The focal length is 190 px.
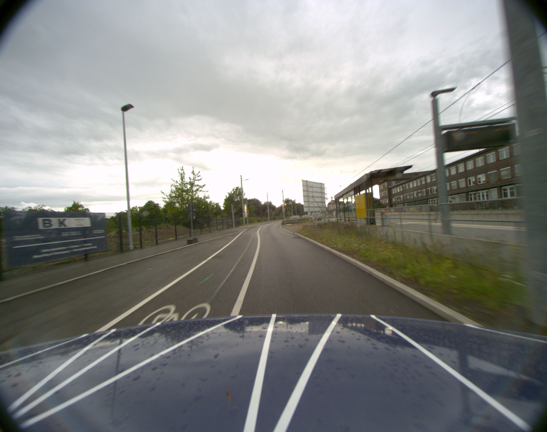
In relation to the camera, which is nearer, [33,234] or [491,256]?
[491,256]

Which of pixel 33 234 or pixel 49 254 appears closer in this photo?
pixel 33 234

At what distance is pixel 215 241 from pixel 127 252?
5.47 metres

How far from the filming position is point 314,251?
877 cm

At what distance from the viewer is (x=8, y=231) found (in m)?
5.80

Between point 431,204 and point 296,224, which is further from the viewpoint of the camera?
point 431,204

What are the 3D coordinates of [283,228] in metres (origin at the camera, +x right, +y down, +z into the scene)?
(1.28, 1.37, 26.30)

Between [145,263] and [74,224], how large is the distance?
311 centimetres

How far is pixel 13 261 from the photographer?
583 cm

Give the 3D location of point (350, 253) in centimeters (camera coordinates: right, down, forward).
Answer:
(293, 134, 739)

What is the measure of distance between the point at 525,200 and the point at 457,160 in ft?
211

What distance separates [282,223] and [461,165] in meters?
48.2

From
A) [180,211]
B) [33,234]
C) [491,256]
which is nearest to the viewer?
[491,256]

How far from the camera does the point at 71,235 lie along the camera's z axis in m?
7.53

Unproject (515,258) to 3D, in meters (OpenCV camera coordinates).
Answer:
(4.18, 0.70, 3.33)

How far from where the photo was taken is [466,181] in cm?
4638

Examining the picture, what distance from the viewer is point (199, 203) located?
40192 millimetres

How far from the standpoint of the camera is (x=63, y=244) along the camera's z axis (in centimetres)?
720

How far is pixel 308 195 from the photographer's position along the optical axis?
715 inches

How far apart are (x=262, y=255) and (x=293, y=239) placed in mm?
6033

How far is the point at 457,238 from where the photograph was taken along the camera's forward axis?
227 inches

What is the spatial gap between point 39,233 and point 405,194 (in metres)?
93.0

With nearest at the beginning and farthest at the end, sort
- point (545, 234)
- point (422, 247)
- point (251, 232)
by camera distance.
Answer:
point (545, 234)
point (422, 247)
point (251, 232)
